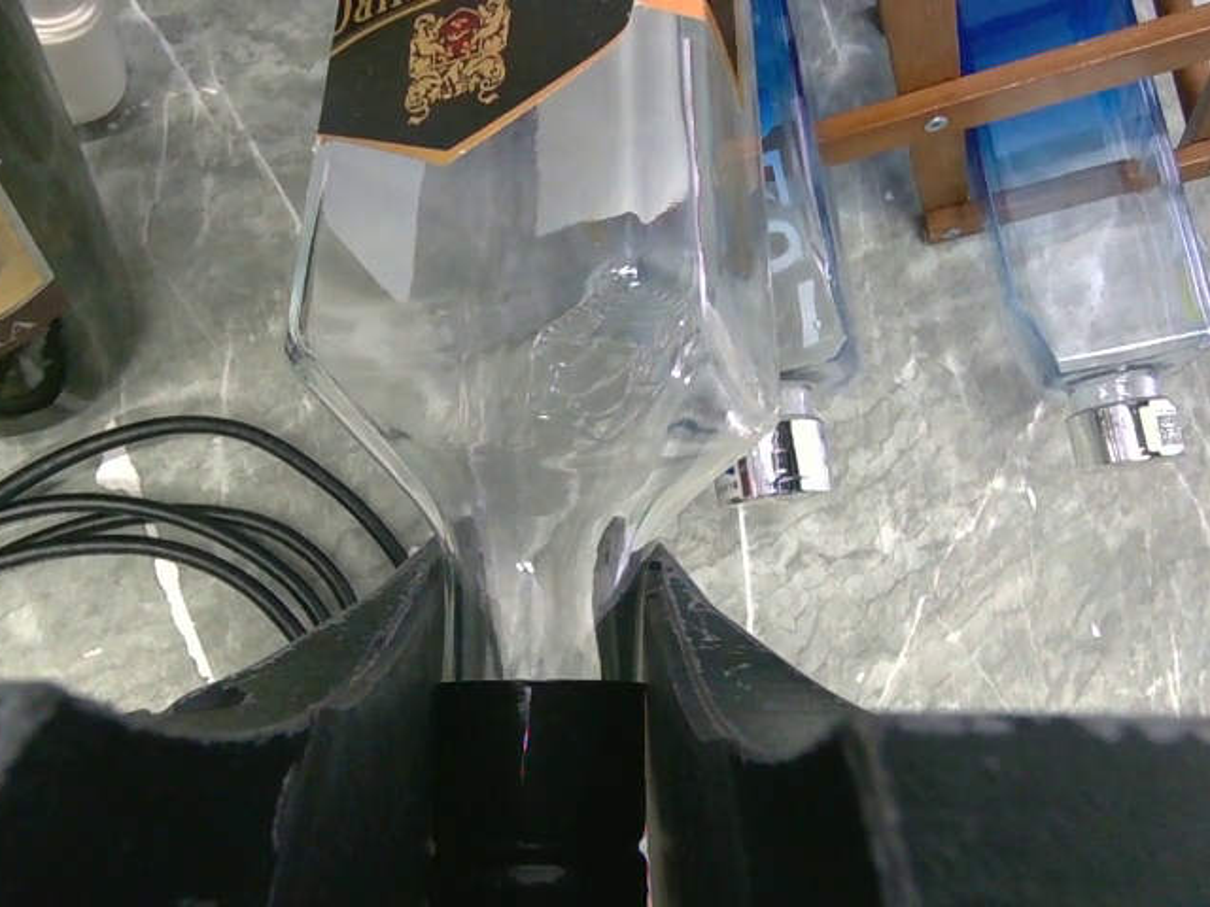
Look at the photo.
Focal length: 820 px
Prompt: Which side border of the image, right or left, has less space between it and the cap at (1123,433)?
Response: right

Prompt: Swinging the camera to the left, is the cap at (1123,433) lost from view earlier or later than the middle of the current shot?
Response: earlier

